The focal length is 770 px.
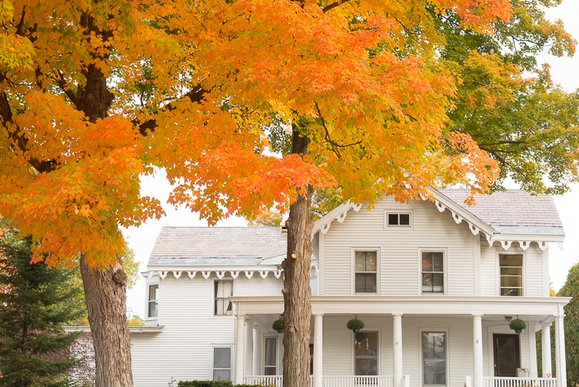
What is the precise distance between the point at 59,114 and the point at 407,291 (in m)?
16.6

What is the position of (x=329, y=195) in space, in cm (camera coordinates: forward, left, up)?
(3838, -200, -8)

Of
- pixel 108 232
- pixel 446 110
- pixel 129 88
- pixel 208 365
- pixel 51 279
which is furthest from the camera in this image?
pixel 208 365

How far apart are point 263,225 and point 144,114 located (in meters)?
31.8

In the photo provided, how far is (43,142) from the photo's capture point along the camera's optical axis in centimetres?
1230

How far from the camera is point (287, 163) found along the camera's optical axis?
511 inches

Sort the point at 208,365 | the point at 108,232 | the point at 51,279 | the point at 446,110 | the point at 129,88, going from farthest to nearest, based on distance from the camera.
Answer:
the point at 208,365 > the point at 51,279 > the point at 446,110 > the point at 129,88 > the point at 108,232

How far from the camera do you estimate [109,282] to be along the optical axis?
1333 centimetres

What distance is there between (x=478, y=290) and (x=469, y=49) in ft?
28.3

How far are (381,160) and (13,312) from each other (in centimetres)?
1298

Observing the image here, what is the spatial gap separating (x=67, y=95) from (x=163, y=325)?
17271 mm

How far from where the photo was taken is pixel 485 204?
27413 mm

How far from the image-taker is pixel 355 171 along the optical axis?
54.1 ft

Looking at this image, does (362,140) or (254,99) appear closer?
(254,99)

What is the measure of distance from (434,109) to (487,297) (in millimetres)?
10562

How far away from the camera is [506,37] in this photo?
70.7ft

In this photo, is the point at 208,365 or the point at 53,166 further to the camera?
the point at 208,365

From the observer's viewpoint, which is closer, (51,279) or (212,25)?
(212,25)

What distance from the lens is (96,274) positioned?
13.3 meters

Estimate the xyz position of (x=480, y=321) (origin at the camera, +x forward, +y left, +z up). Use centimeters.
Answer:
(2429, -608, -405)

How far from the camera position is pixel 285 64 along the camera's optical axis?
12682 millimetres

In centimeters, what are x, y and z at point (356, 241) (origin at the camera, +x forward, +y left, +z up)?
(2636, -230, -166)

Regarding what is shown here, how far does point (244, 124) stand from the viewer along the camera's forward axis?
588 inches
